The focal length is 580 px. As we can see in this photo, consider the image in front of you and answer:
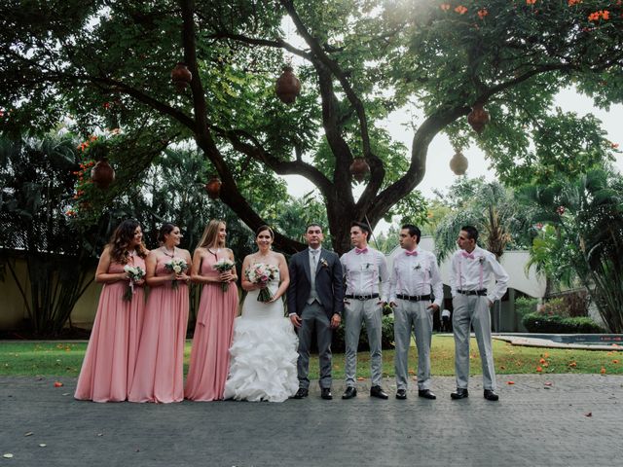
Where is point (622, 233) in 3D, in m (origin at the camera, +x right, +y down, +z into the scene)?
(13.23, 0.02, 24.69)

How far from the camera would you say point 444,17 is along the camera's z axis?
9352mm

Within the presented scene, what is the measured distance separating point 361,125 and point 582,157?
20.4 feet

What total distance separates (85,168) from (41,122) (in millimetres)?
3935

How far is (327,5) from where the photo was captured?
1305 cm

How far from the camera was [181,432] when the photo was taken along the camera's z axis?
563cm

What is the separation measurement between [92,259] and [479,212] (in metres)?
21.8

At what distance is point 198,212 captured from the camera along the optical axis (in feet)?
88.5

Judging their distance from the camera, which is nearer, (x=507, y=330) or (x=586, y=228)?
(x=586, y=228)

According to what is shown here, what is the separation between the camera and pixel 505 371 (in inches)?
421

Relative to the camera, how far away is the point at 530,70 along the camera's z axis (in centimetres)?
1162

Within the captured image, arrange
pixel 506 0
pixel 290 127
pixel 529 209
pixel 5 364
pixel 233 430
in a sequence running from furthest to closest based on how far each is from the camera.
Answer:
pixel 529 209
pixel 290 127
pixel 5 364
pixel 506 0
pixel 233 430

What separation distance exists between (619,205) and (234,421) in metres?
22.5

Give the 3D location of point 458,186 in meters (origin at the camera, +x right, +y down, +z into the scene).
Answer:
(14.56, -4.66, 57.31)

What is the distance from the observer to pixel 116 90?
1213 cm

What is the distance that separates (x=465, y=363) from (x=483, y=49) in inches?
198

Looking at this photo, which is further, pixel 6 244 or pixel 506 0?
pixel 6 244

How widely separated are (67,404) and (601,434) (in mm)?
6036

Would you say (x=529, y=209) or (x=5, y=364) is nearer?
(x=5, y=364)

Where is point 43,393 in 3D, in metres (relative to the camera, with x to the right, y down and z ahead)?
(-3.72, 2.22, 8.05)

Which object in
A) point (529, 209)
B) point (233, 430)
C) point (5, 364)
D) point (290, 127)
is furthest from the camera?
point (529, 209)

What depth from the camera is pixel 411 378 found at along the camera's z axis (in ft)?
32.9

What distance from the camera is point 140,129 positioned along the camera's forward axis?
15344 mm
